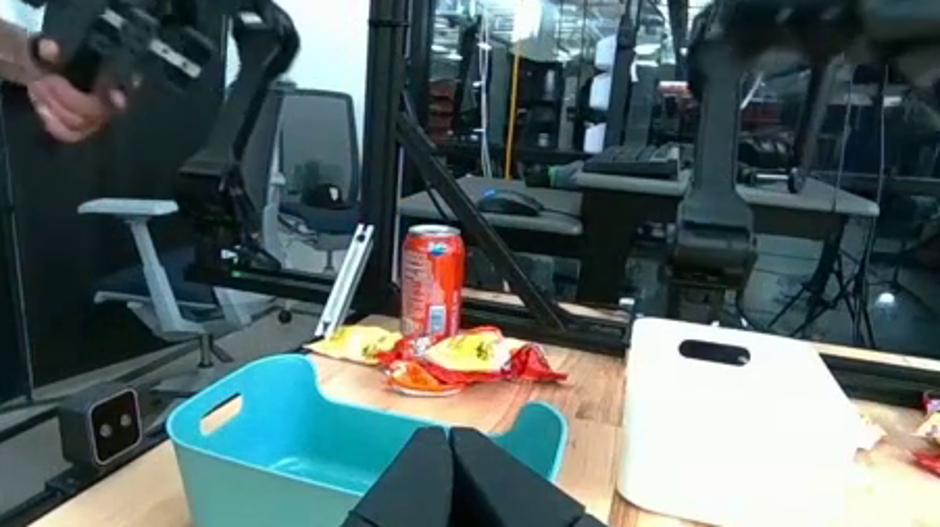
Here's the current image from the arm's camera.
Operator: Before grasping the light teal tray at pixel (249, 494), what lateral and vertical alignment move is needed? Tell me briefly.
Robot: 8.2 cm to the left and 13.6 cm down.
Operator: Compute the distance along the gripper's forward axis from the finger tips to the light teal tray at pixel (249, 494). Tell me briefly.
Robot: Something like 19.4 cm.
